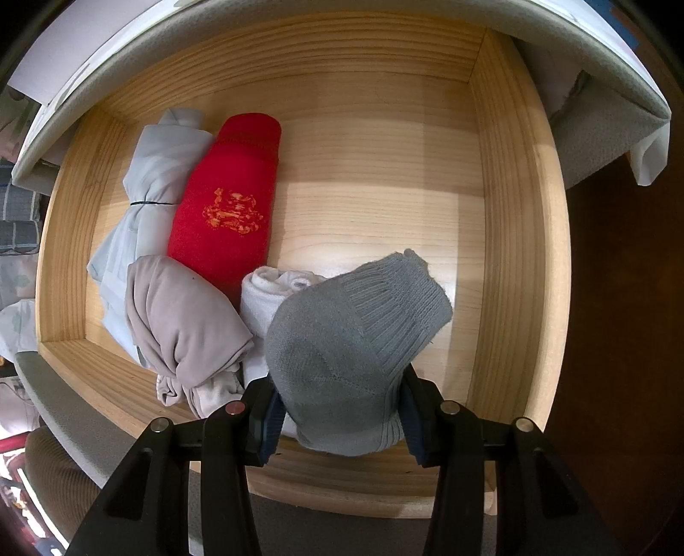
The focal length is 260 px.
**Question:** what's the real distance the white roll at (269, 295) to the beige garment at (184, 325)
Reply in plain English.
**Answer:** It's about 5.1 cm.

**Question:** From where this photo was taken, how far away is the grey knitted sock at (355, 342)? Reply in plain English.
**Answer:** Roughly 8.5 cm.

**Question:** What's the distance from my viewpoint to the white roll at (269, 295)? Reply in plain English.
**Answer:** Estimated at 13.9 cm.

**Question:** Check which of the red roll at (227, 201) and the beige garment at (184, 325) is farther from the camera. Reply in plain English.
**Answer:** The red roll, by depth.

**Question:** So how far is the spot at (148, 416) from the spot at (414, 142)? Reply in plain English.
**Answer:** Straight line: 27.8 cm.

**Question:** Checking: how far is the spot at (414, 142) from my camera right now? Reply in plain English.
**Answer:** Estimated at 16.9 cm.

